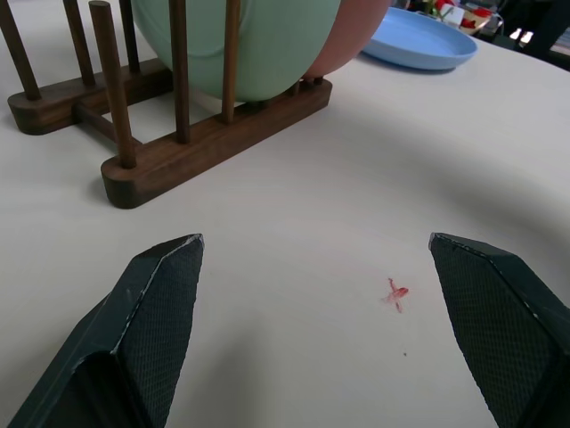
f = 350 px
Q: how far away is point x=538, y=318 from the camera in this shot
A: About 6.1 centimeters
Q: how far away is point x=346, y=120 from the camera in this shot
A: About 29.9 centimeters
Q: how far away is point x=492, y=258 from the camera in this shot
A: About 7.6 centimeters
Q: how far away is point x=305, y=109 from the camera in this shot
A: About 28.6 centimeters
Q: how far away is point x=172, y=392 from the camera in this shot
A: About 7.6 centimeters
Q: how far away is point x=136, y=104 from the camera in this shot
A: About 26.7 centimeters
